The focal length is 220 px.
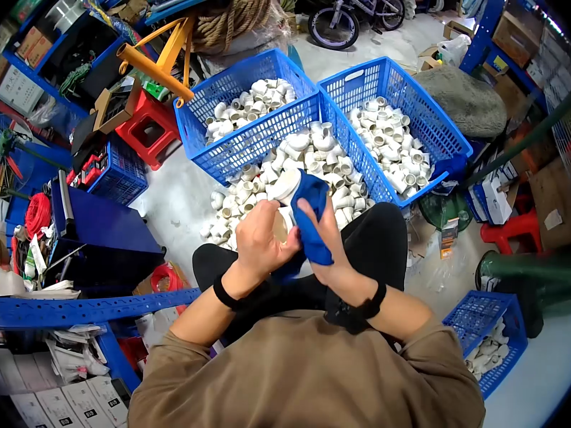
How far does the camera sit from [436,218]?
108.4 centimetres

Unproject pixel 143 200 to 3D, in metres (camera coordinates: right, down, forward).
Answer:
(-1.081, -0.098, 1.421)

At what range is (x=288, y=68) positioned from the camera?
1061mm

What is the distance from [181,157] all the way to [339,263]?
56.73 inches

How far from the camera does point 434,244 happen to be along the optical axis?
1095 mm

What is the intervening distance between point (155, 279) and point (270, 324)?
0.99m

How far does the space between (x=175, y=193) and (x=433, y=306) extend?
5.990 ft

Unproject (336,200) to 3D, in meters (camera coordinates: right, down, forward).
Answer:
(0.254, -0.065, 1.068)

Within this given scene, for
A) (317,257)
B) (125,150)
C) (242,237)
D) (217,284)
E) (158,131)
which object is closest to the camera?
(317,257)

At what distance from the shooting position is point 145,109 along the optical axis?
107.2 cm

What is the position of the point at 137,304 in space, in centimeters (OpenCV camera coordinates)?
(-53.8, 33.2, 61.6)

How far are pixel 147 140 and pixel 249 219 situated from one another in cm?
186.8

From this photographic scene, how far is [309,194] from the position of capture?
320mm

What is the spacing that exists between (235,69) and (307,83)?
1.541 feet

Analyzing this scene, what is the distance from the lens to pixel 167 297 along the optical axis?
2.707 ft

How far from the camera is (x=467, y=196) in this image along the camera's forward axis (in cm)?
106.7

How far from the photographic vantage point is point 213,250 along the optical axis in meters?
0.70

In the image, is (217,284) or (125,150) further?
(125,150)

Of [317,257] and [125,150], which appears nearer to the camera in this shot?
[317,257]

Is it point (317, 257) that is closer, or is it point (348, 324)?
point (317, 257)

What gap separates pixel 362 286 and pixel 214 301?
0.808 ft

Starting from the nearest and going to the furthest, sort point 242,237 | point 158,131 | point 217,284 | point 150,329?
point 242,237 < point 217,284 < point 150,329 < point 158,131

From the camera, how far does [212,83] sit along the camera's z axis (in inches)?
42.89
